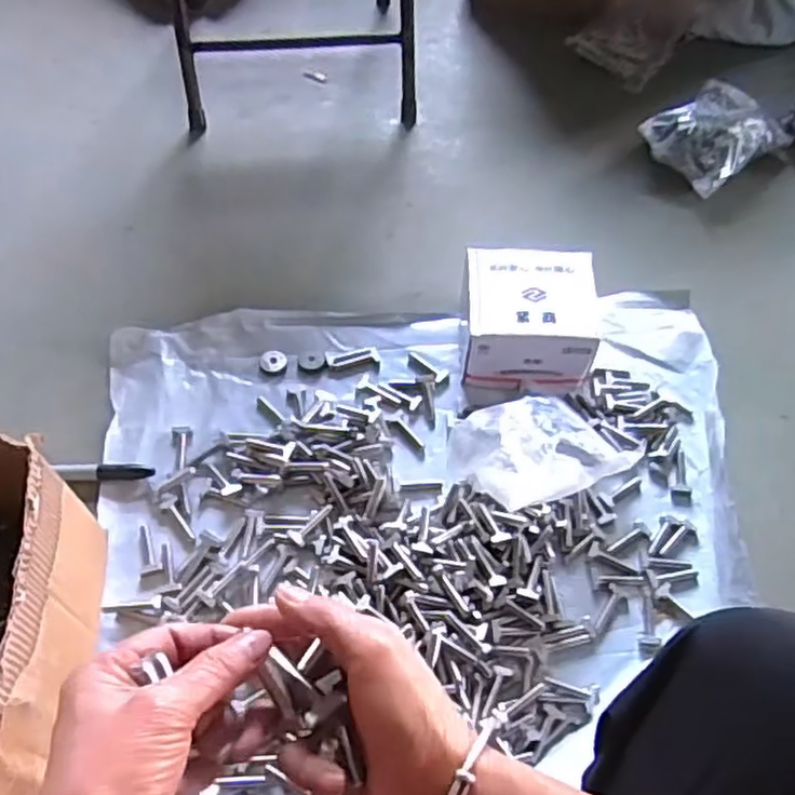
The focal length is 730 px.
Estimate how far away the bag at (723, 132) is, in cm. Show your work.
Edges: (659, 164), (757, 101)
Actual size: about 16.2 cm
Apparent size = sqrt((757 - 659)^2 + (164 - 101)^2) = 117 px
Distance = focal length * actual size / apparent size = 730 * 16.2 / 117 = 101.1 cm
